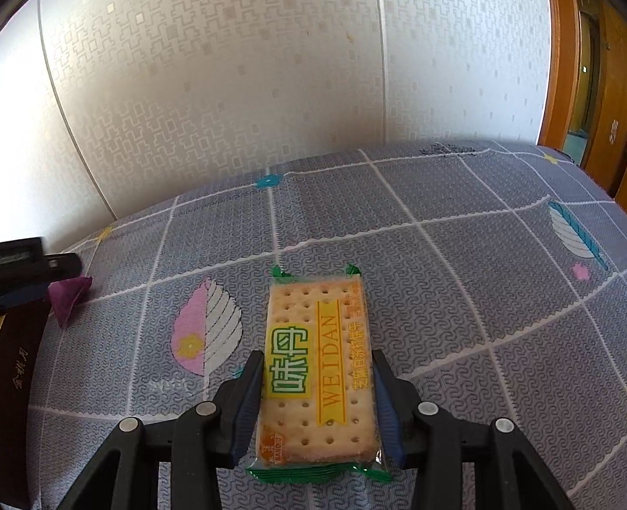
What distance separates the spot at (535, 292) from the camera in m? About 0.132m
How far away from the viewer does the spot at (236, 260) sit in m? About 0.185m
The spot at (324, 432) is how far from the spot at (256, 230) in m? About 0.155m
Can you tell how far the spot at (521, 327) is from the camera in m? About 0.118m
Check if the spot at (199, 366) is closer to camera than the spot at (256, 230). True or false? True
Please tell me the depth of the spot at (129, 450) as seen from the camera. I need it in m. About 0.046m
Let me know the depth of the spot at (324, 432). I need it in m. About 0.084m
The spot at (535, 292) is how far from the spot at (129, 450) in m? About 0.219m
